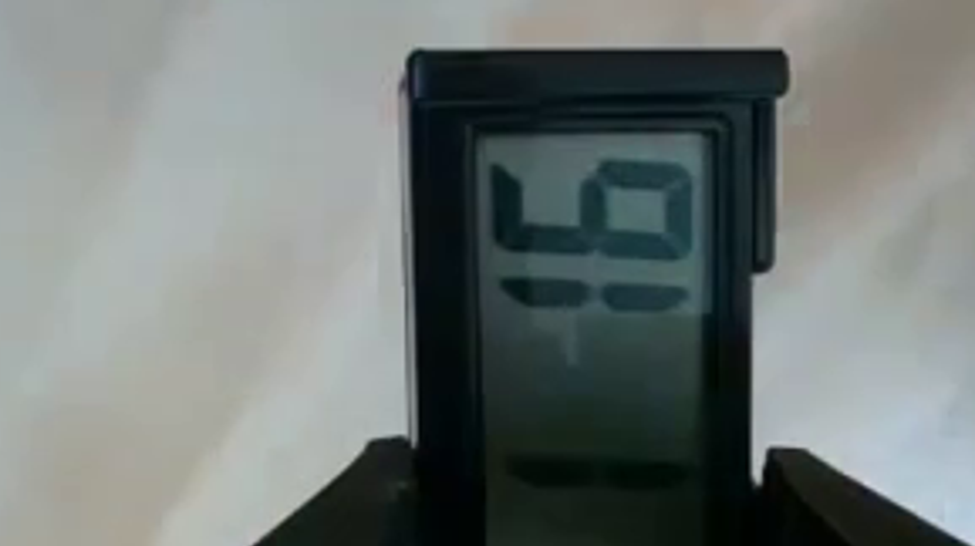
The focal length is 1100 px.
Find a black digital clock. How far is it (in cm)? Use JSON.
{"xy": [592, 426], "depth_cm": 9.9}
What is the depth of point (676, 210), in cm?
9.7
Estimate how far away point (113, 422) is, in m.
0.201
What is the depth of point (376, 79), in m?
0.167
